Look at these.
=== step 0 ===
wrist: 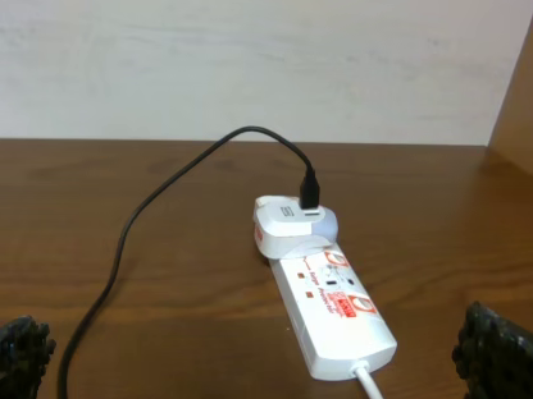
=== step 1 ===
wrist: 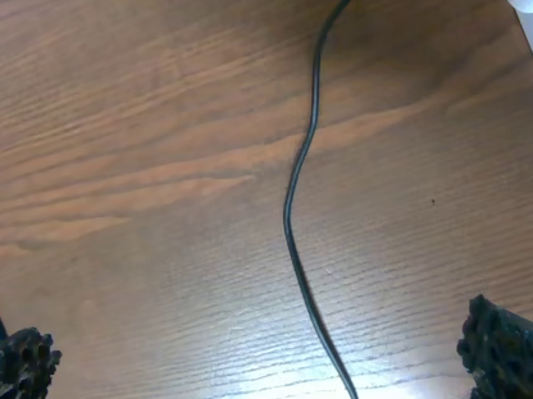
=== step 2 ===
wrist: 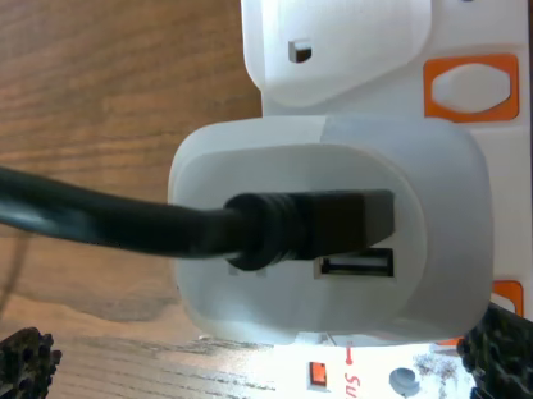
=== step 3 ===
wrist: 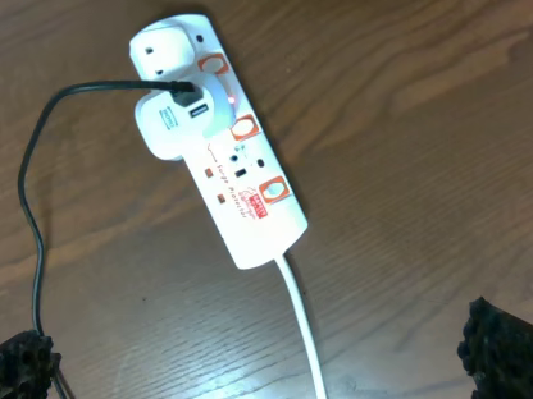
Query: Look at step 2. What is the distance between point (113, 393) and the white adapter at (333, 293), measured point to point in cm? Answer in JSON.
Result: {"result_cm": 14.3}
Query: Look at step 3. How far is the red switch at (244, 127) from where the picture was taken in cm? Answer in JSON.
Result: {"result_cm": 32.1}
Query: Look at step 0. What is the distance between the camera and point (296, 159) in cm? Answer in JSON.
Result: {"result_cm": 60.0}
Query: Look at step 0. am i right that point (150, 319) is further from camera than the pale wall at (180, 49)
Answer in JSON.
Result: {"result": false}
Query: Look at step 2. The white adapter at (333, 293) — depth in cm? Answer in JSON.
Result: {"result_cm": 7.9}
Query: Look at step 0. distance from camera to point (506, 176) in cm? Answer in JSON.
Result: {"result_cm": 62.8}
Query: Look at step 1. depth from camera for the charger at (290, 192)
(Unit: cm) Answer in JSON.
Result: {"result_cm": 30.1}
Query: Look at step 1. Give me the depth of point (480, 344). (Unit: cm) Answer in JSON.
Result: {"result_cm": 8.8}
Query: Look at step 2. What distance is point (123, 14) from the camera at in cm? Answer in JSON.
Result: {"result_cm": 16.3}
